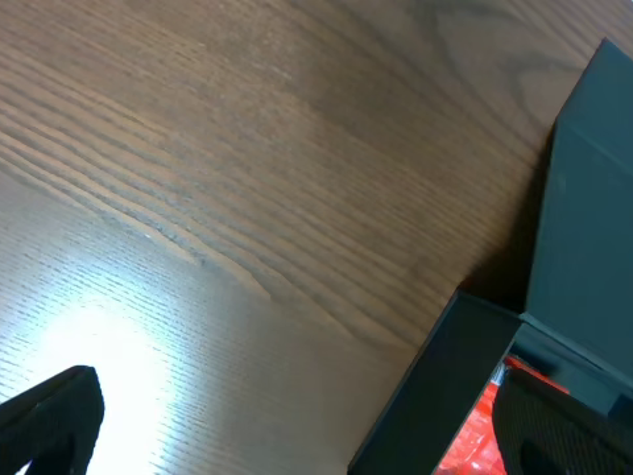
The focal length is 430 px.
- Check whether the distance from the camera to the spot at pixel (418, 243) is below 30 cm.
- no
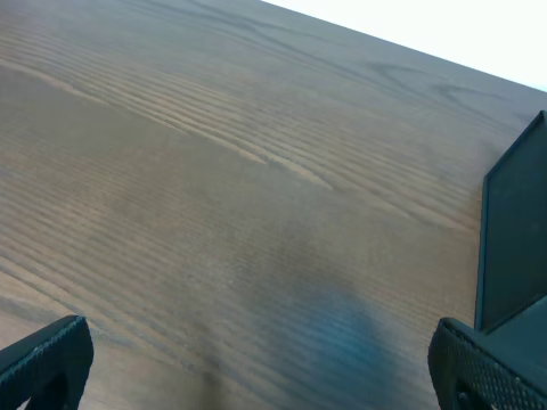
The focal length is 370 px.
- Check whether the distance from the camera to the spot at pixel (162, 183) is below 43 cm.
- yes
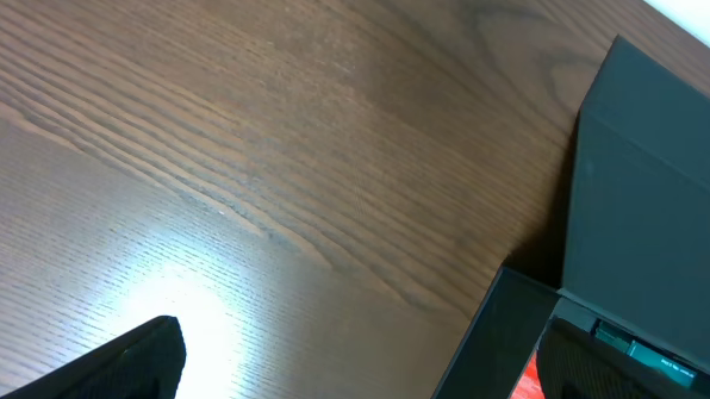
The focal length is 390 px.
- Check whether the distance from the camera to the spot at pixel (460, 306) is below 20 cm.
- no
